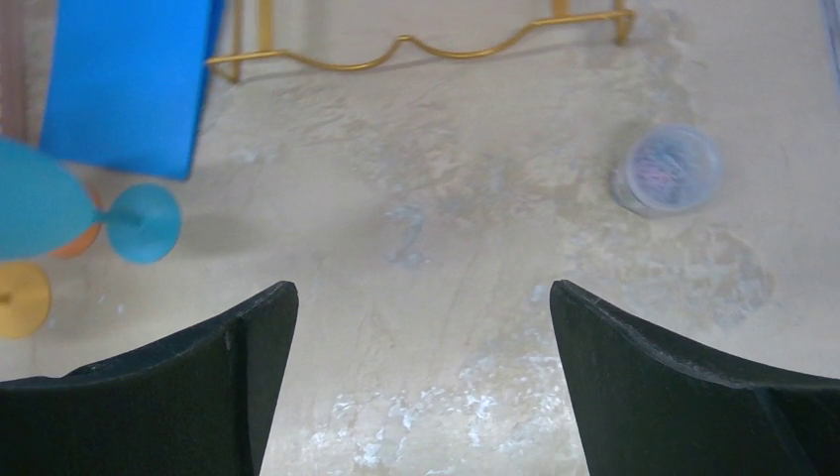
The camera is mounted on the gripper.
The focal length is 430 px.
How much lateral travel brings the tool tip in line with the blue board near (132, 52)? Use a full sentence. The sideways correction needed to align the end effector with the blue board near (132, 52) is 27.5 cm to the left.
At what distance from the camera does the blue board near (132, 52) appear? Use a full sentence. The distance between the lens and the blue board near (132, 52) is 39.8 cm.
